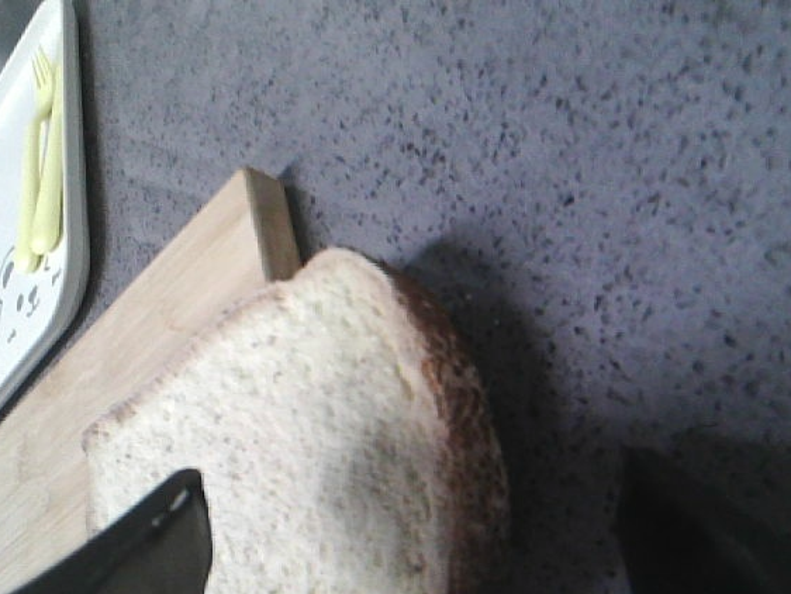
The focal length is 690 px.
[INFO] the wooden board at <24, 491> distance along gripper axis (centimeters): 15.1
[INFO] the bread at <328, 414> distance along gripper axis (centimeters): 3.6
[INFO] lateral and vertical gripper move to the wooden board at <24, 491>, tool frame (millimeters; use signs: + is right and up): -165, -100
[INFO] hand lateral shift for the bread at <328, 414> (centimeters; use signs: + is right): -2.0
